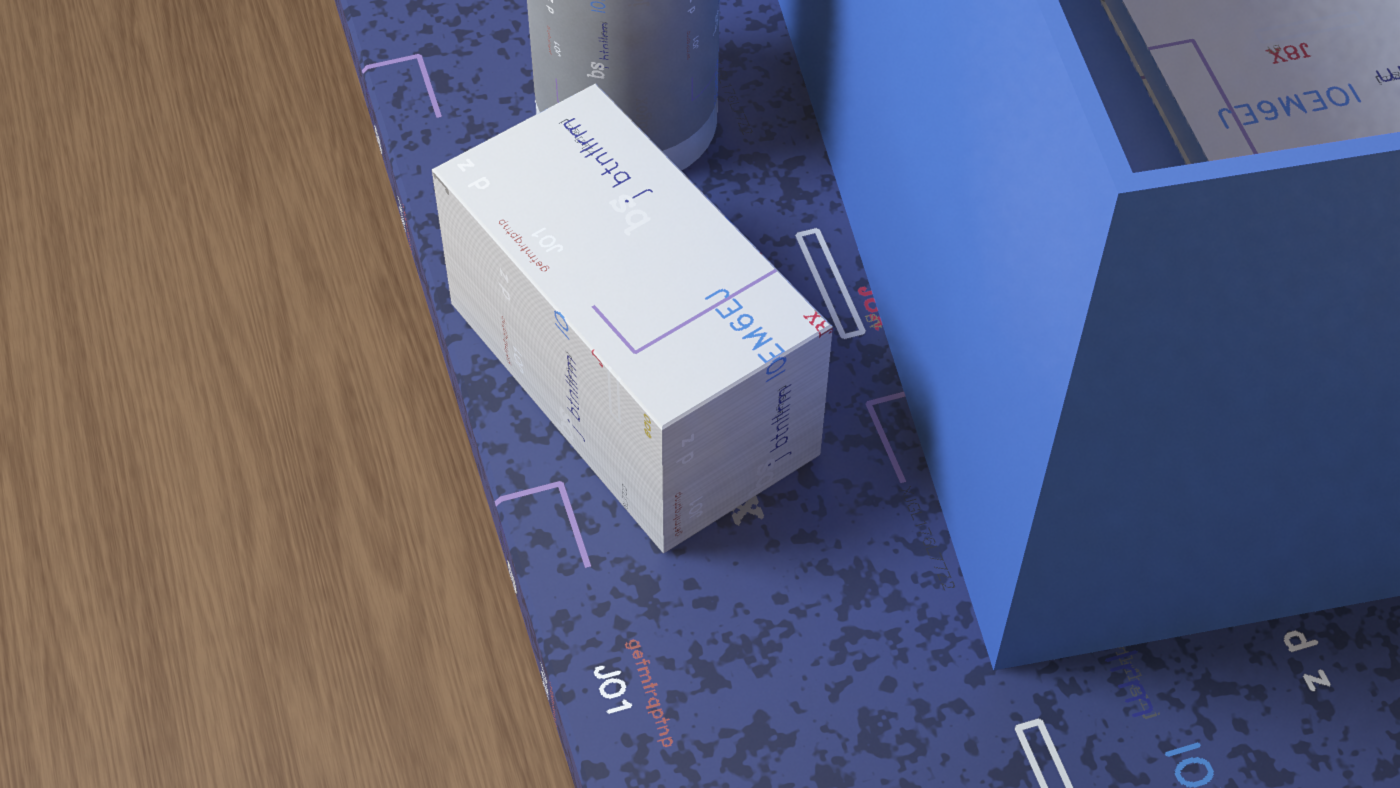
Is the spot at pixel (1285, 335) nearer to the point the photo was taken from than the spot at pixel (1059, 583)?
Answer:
Yes
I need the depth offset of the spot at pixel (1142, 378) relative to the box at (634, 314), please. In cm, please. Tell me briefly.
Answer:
-10.6 cm.
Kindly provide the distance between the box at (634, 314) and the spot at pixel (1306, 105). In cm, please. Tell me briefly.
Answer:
Close to 27.5 cm.
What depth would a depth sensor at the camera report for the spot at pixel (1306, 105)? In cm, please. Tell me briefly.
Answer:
Roughly 73.8 cm.
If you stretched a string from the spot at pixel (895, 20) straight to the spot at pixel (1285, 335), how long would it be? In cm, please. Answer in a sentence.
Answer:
They're about 16.9 cm apart.
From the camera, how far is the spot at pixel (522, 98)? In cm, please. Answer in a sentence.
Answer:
That's 76.3 cm.
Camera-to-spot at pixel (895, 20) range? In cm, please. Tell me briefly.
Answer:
61.8 cm, roughly.
